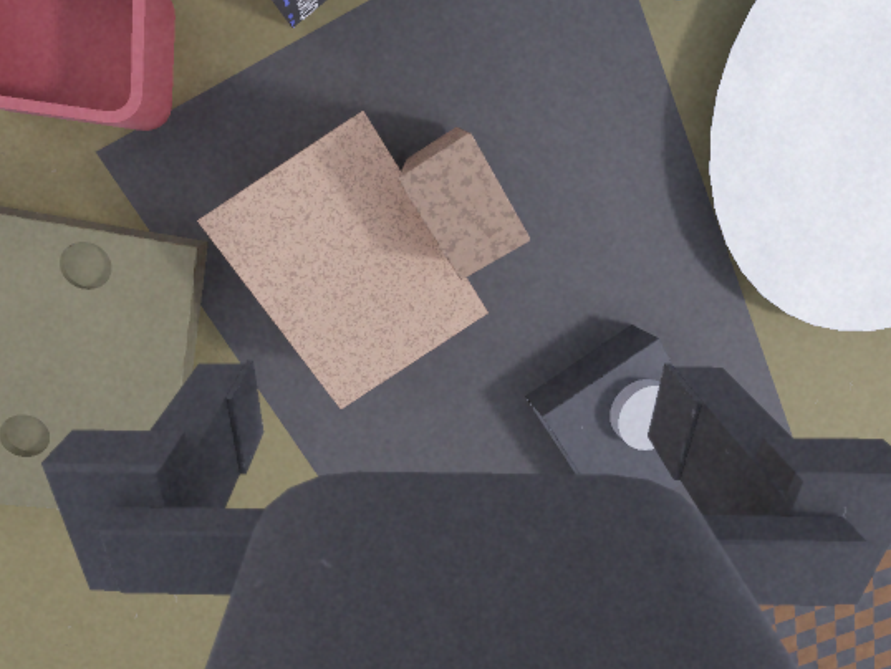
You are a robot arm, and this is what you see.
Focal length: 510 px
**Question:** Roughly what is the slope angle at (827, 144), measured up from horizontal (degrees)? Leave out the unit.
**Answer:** 0

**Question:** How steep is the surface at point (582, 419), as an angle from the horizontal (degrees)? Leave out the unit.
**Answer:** 0

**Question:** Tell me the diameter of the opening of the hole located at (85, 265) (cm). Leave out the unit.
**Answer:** 2.3

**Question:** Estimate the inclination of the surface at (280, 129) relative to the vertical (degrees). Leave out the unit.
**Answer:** 90

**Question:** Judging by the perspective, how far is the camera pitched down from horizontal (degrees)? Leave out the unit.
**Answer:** 69

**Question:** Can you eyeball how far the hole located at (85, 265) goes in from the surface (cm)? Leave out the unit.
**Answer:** 0.4

